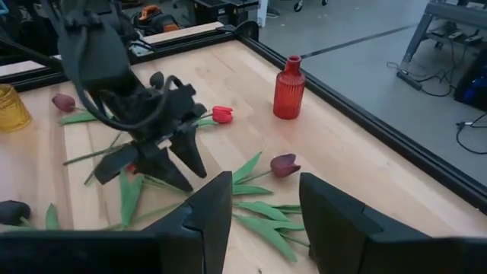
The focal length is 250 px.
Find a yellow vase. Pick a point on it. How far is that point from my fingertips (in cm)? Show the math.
Where the fingertips would meet: at (268, 180), depth: about 10.9 cm
Yellow vase: at (16, 118), depth: about 50.4 cm
Forward = object depth - fingertip depth = 50.4 - 10.9 = 39.5 cm
Right of the fingertips: about -48.3 cm
Down from the fingertips: about -6.0 cm
Straight-line distance = sqrt(forward^2 + right^2 + down^2) = sqrt(39.5^2 + (-48.3)^2 + (-6.0)^2) = 62.7 cm
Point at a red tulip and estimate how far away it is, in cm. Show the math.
Position in the image: (284, 167)
Edge pixels: (272, 170), (294, 161)
Apparent span = sqrt((294 - 272)^2 + (170 - 161)^2) = 24 px
Physical span: about 3.8 cm
Depth = focal length * physical span / apparent span = 250 * 3.8 / 24 = 39.6 cm
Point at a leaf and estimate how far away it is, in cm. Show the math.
Position in the image: (257, 206)
Edge pixels: (243, 201), (289, 218)
Apparent span = sqrt((289 - 243)^2 + (218 - 201)^2) = 49 px
Physical span: about 7.3 cm
Depth = focal length * physical span / apparent span = 250 * 7.3 / 49 = 37.2 cm
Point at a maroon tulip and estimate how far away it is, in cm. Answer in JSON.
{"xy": [63, 101], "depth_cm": 53.8}
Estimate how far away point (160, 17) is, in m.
1.788
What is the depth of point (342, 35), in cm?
301.6
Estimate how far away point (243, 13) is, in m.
2.287
